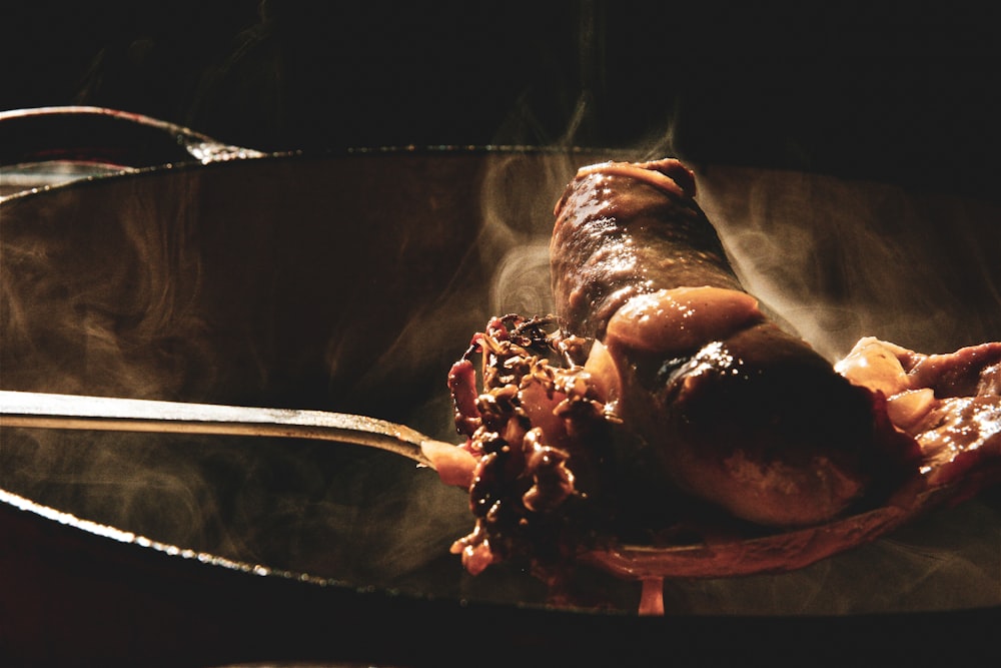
Give me the width of the sausage-shaped meat seen at (710,358), please.
A: 2.1 centimeters
B: 4.0 centimeters
B

